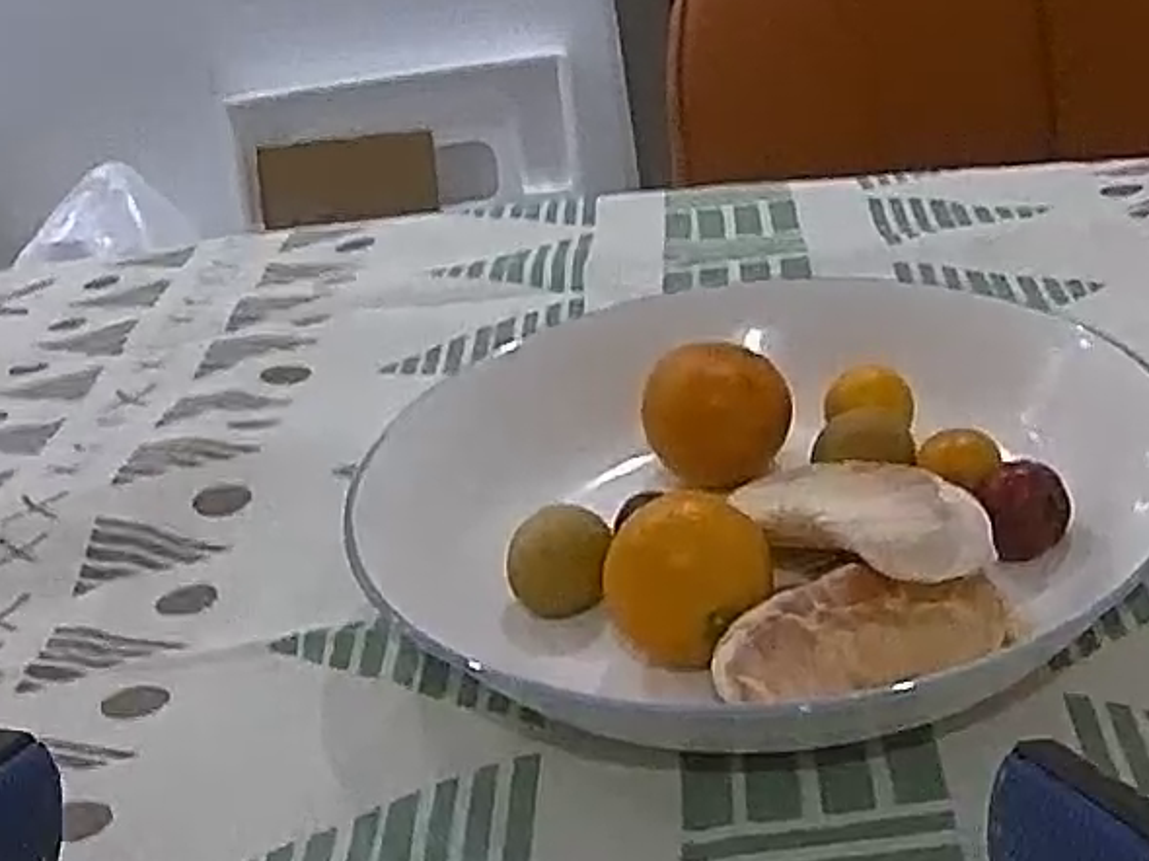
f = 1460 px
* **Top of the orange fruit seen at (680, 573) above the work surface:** 42 millimeters
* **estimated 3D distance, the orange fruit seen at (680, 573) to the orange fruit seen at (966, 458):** 92 millimeters
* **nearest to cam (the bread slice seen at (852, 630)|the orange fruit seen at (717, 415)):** The bread slice
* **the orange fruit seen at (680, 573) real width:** 38 millimeters
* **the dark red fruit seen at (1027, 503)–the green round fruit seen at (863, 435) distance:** 52 millimeters
